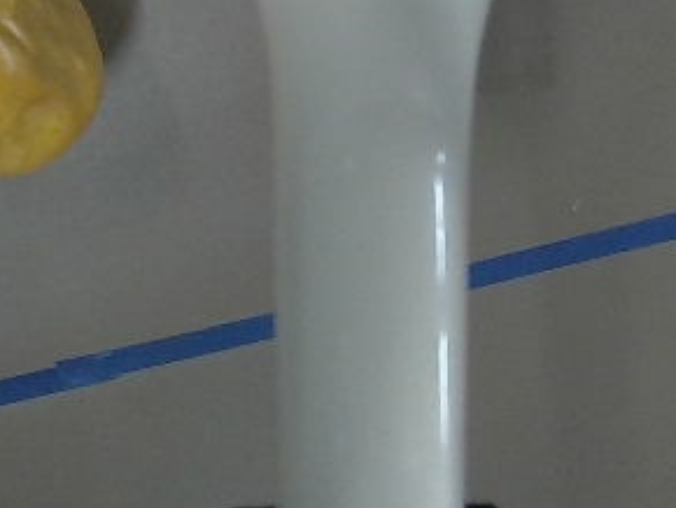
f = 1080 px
**Tell me which of the surface at (1, 415) and the surface at (259, 101) sits nearer to the lens.**
surface at (259, 101)

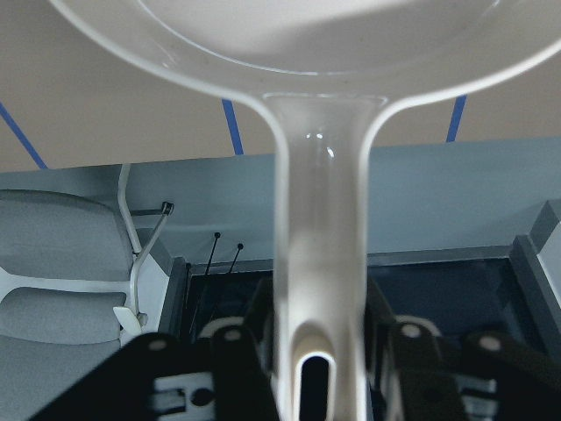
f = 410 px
**Tell me which of the surface at (199, 406) and the surface at (113, 214) sits nearer to the lens.**
surface at (199, 406)

